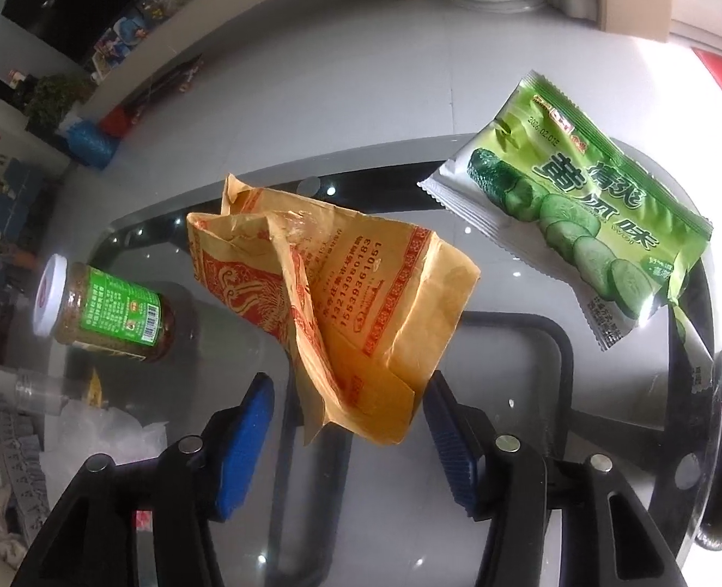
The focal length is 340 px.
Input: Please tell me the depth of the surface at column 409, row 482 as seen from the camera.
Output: 545 mm.
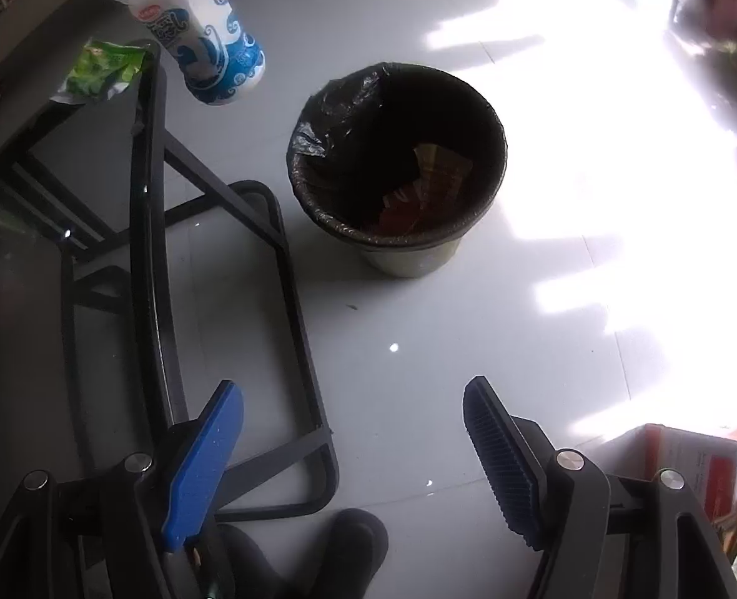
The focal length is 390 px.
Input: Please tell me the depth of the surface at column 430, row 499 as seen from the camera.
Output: 624 mm.
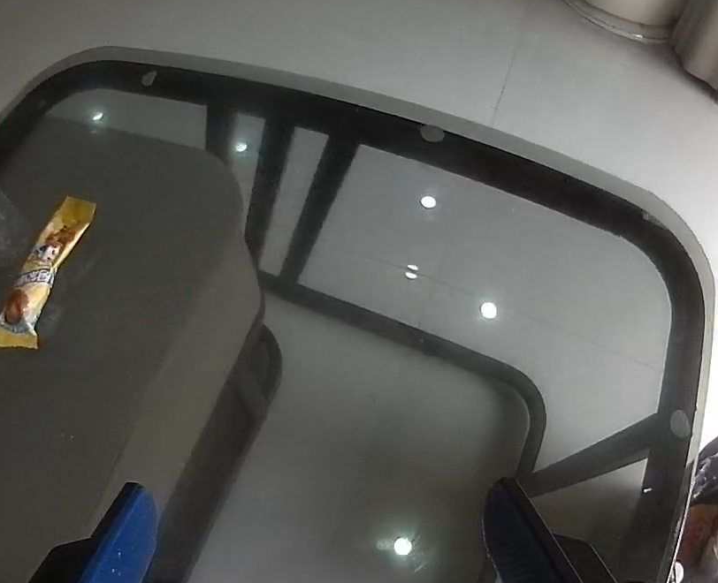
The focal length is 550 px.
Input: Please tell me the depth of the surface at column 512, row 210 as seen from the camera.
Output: 488 mm.
